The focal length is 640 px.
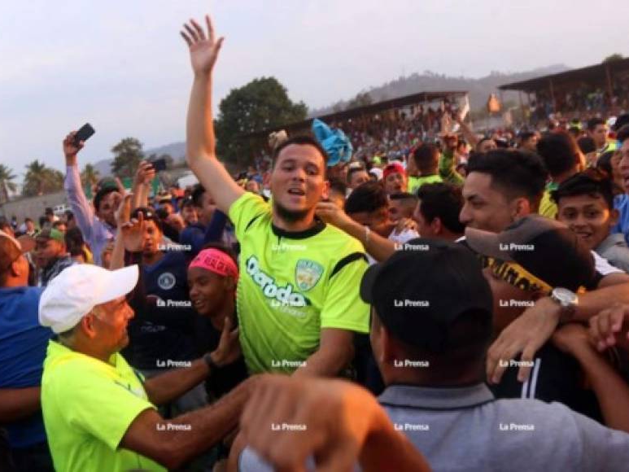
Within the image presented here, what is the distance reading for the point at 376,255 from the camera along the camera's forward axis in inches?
134

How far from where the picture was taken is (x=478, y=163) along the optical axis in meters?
3.16

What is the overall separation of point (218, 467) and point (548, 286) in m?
1.51

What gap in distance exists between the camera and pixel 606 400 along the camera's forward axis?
5.55ft

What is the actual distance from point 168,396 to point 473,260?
184 cm

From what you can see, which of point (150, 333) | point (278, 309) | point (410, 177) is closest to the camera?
point (278, 309)

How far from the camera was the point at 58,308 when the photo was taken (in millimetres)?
2484

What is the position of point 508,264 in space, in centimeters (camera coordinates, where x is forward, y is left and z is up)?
(204, -61, -9)

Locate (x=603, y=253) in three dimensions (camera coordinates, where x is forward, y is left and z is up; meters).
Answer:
(3.14, -1.39, -0.08)

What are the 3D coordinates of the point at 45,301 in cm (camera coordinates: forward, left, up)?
(248, 106, -26)

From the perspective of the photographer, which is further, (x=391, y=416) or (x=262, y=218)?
(x=262, y=218)

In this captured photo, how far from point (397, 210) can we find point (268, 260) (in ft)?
8.01

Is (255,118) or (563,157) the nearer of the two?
(563,157)

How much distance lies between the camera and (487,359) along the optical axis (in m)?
1.86

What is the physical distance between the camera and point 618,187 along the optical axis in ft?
15.5

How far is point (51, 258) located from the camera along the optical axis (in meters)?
6.11

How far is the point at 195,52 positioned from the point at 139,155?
63.7 metres

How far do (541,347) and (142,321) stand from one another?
2.55 metres

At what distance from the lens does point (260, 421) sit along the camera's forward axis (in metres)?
0.84

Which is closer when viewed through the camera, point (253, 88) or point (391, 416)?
point (391, 416)

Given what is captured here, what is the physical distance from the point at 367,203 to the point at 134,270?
2.27m

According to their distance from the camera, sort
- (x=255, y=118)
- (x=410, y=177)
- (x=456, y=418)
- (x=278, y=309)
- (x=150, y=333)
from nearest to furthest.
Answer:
1. (x=456, y=418)
2. (x=278, y=309)
3. (x=150, y=333)
4. (x=410, y=177)
5. (x=255, y=118)

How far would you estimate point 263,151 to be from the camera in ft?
117
